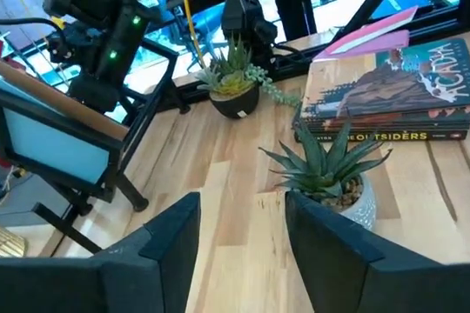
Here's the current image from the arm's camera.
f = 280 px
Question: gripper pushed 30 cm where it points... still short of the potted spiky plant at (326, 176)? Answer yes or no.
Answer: No

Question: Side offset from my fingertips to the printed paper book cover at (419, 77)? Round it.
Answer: Right: 28 cm

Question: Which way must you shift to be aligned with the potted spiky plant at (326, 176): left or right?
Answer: Right

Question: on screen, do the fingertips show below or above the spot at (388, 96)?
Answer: Below

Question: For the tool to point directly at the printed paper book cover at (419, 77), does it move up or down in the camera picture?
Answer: Up

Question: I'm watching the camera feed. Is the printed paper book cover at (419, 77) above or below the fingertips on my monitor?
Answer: Above

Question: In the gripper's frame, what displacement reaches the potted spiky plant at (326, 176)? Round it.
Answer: Right: 10 cm, then down: 6 cm, then forward: 17 cm

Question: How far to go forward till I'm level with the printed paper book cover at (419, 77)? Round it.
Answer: 32 cm

